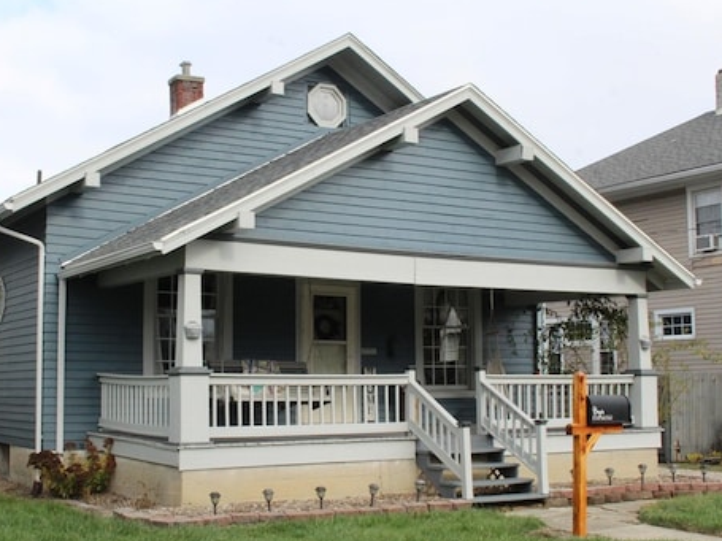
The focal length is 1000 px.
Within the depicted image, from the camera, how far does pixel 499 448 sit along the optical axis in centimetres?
1275

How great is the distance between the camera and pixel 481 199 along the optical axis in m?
13.7

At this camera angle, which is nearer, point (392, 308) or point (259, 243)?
point (259, 243)

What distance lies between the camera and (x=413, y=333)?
16112mm

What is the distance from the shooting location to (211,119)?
1470 cm

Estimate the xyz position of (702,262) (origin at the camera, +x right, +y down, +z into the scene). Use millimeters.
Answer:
(7637, -173, 22916)

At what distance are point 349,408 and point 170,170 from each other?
4267mm

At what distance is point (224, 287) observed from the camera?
1427 centimetres

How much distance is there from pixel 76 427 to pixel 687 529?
759cm

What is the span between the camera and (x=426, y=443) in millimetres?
12306

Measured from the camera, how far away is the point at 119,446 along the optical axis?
40.3ft

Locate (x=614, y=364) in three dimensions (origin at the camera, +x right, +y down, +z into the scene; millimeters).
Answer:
(6004, 2221, 24045)

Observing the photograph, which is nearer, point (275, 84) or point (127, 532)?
point (127, 532)

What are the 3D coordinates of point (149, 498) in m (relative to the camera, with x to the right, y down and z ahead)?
(-2.42, 2.62, 11.35)

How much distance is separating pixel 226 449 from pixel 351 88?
7.26 m

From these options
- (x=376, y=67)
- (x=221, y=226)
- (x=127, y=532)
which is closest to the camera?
(x=127, y=532)

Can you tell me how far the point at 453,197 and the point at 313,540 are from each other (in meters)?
6.07

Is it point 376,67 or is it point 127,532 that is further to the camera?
point 376,67

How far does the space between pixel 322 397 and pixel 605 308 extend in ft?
21.6

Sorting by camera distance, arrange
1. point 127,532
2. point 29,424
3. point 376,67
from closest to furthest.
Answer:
point 127,532, point 29,424, point 376,67

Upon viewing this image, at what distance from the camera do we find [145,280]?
39.9 feet

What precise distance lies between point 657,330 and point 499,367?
8.70 metres

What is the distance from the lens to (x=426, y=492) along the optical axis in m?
12.2
